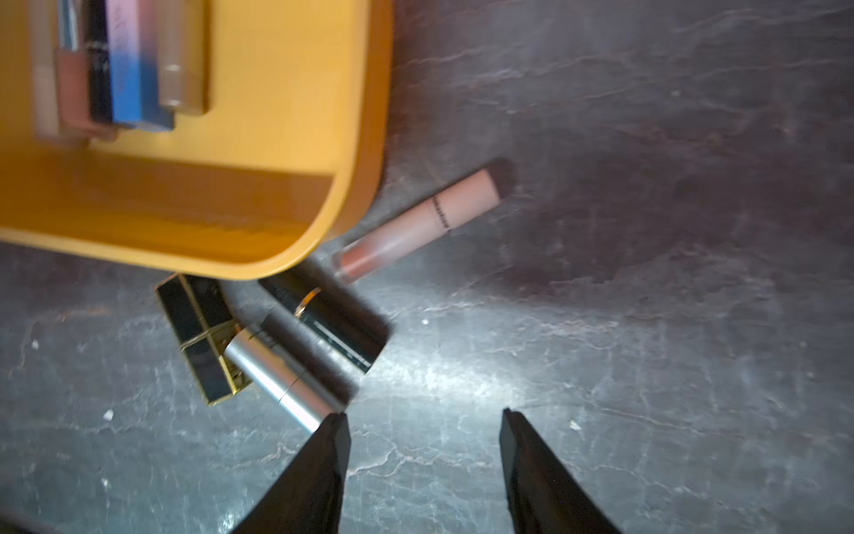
The approach-axis offset between the TCP and the pink lipstick is 0.08 meters.
For a straight-on approach to the pink lipstick, shift the end effector 0.00 meters to the left and 0.04 meters up.
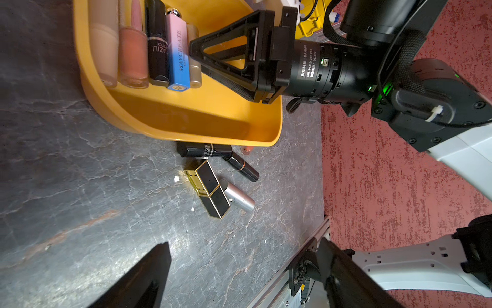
The approach-axis offset between the TCP and the pink-to-blue square lipstick located at (178,53) is 0.15 meters.
For a straight-on approach to the pink-to-blue square lipstick located at (178,53), shift the end effector 0.07 meters to the left and 0.09 meters up.
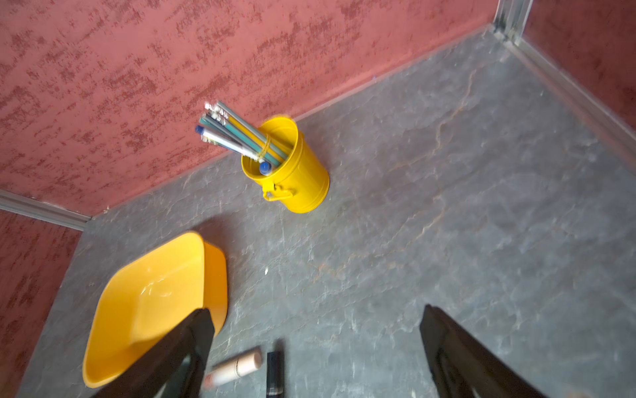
The approach-axis offset between the TCP and the yellow pen cup located at (292,176) is 0.21 meters.
For a straight-on approach to the pink tube located at (234,370), shift the end effector 0.11 meters to the left and 0.24 meters down.
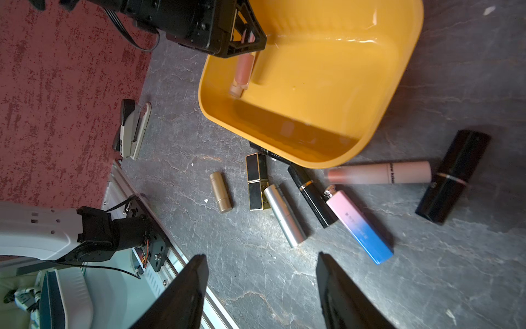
The approach-axis offset between the TCP and the pale pink tube located at (243,74) is 0.24 meters.
For a straight-on approach to the pale pink tube located at (243,74), shift the end effector 0.03 meters to the left and 0.07 meters up.
